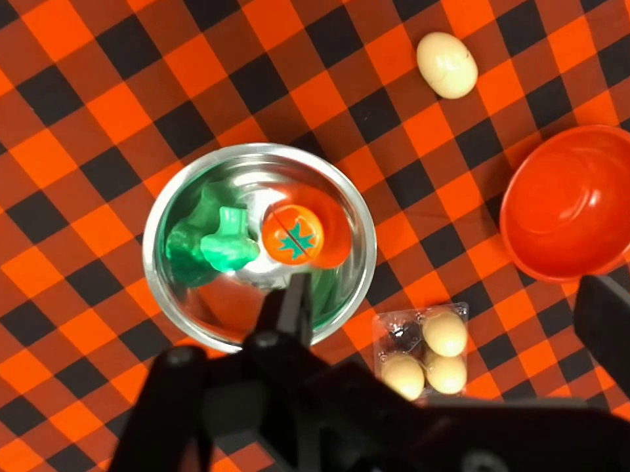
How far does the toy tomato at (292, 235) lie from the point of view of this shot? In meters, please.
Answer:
~0.442 meters.
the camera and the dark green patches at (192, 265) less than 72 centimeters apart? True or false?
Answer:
True.
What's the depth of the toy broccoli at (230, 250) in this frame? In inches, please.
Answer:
~17.8 inches.
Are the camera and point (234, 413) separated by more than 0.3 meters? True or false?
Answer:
False.
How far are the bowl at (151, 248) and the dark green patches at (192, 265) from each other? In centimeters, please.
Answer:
~5.5 centimeters.
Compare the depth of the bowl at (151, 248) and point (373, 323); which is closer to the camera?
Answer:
The bowl at (151, 248).
